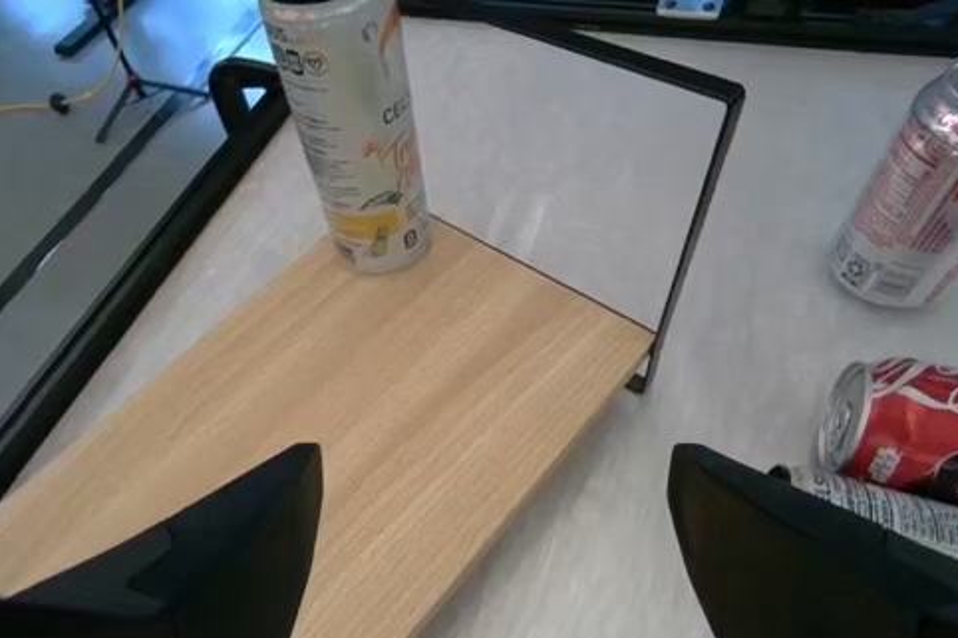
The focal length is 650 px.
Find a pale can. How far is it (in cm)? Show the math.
Location: (350, 130)
Edge pixels: (300, 139), (414, 123)
Apparent size = sqrt((414 - 300)^2 + (139 - 123)^2) = 115 px
Physical size: about 5.5 cm
Distance from the camera = focal length * physical size / apparent size = 650 * 5.5 / 115 = 31.1 cm
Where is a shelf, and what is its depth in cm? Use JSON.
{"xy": [368, 438], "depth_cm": 30.9}
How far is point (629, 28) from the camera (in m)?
0.561
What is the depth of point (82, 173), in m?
1.959
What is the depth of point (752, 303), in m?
0.384
